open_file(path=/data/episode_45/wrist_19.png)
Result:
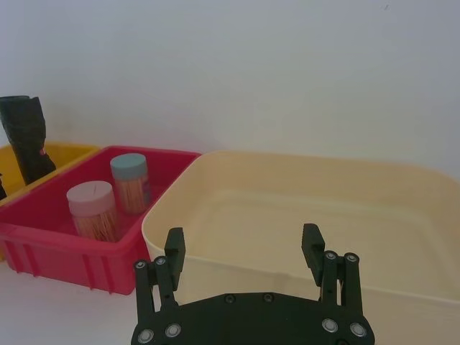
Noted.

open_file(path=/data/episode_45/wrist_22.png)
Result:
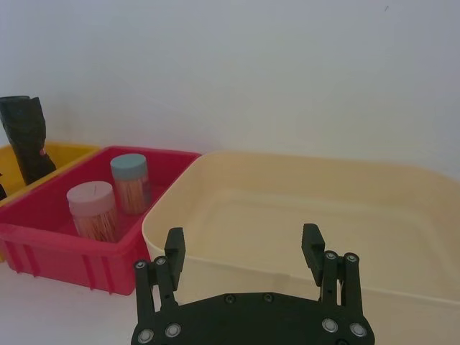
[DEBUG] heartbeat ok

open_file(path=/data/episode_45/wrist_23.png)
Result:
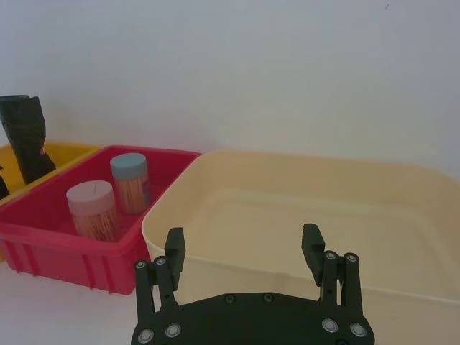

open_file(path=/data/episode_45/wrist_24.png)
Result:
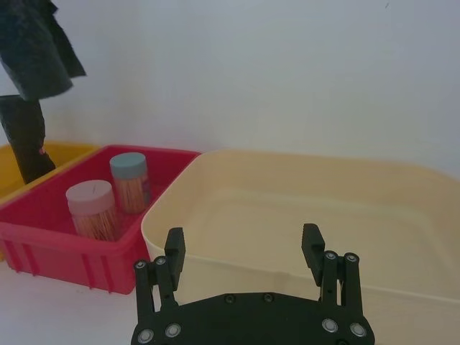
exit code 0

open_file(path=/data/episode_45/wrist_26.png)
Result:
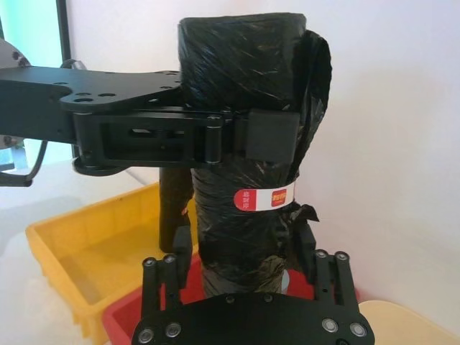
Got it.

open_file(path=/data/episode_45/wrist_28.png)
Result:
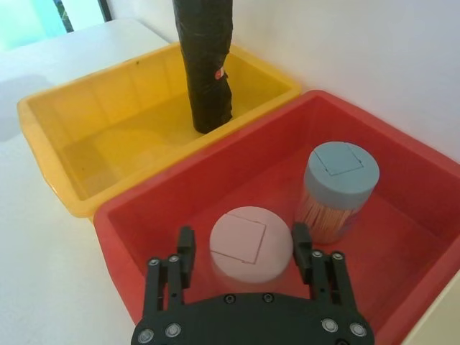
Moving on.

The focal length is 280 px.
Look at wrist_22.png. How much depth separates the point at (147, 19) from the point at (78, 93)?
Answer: 7.5 centimetres
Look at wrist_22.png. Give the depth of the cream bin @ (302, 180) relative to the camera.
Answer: 44.8 centimetres
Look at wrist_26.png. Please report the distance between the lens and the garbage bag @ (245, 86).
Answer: 9.8 centimetres
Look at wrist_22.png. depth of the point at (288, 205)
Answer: 45.1 centimetres
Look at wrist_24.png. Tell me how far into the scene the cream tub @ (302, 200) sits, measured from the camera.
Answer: 45.3 centimetres
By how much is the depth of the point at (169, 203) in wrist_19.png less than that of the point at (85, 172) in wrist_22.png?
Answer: 9.9 centimetres
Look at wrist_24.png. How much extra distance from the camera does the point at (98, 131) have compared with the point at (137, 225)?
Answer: 22.4 centimetres
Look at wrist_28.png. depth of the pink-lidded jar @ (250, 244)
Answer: 16.7 centimetres
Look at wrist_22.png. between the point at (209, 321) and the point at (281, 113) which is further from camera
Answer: the point at (281, 113)
